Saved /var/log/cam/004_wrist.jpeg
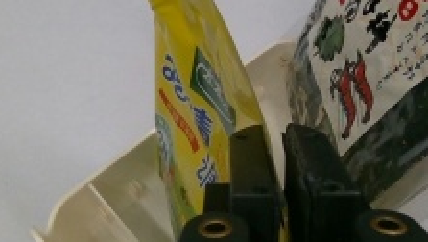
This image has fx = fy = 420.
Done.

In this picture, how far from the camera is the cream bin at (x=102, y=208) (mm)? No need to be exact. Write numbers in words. two hundred sixty-four millimetres
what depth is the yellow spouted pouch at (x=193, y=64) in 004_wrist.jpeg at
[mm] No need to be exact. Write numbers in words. one hundred forty-one millimetres
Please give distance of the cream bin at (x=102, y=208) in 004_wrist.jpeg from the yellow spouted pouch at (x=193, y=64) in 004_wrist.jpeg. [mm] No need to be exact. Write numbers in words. one hundred fifty-six millimetres
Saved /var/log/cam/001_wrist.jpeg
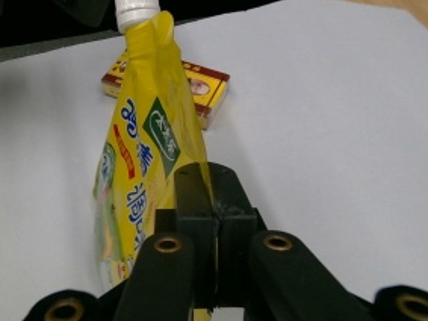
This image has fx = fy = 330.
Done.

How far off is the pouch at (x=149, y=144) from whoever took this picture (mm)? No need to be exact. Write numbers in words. one hundred thirty-two millimetres
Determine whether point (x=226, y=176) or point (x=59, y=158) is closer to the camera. point (x=226, y=176)
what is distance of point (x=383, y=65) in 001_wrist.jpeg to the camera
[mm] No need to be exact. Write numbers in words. three hundred eighty-five millimetres
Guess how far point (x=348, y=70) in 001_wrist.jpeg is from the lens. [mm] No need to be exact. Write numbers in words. three hundred seventy-eight millimetres
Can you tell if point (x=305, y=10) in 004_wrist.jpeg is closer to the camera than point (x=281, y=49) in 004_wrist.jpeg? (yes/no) no
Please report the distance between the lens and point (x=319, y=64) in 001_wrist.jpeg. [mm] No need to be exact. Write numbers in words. three hundred eighty-three millimetres
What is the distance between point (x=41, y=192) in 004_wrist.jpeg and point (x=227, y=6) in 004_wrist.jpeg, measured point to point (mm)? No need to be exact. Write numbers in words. two hundred thirty-eight millimetres
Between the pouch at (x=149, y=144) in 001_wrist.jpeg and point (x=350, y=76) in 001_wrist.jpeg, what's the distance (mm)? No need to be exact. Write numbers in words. three hundred seven millimetres
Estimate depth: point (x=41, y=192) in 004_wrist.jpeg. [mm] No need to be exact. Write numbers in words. three hundred one millimetres
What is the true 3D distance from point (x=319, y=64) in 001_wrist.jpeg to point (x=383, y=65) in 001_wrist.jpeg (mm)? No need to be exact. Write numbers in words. sixty-seven millimetres
